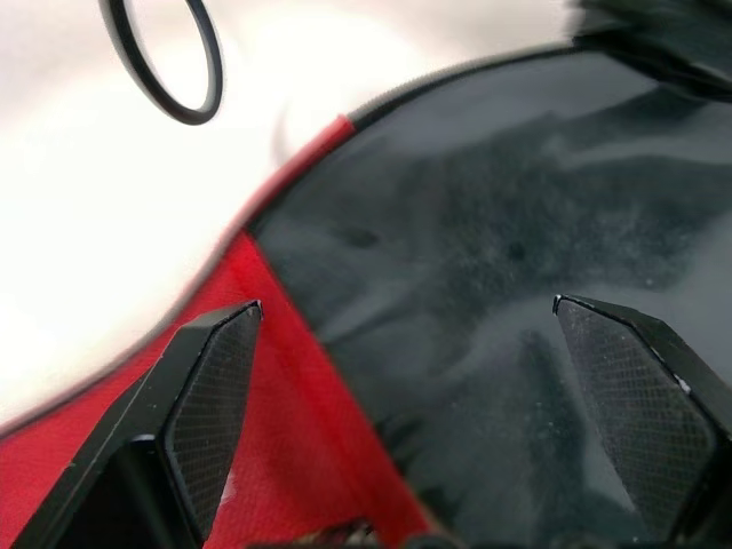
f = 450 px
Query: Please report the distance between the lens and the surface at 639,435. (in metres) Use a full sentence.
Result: The range from the camera to the surface at 639,435 is 0.074 m.
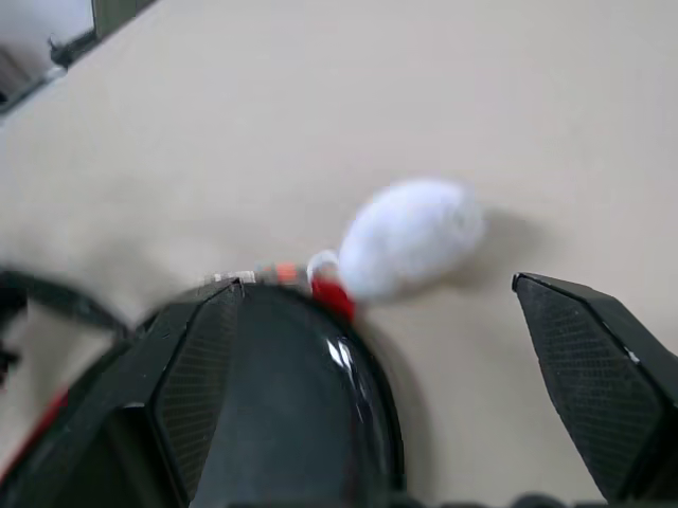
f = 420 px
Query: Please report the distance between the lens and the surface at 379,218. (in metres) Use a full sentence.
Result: The range from the camera to the surface at 379,218 is 0.183 m.
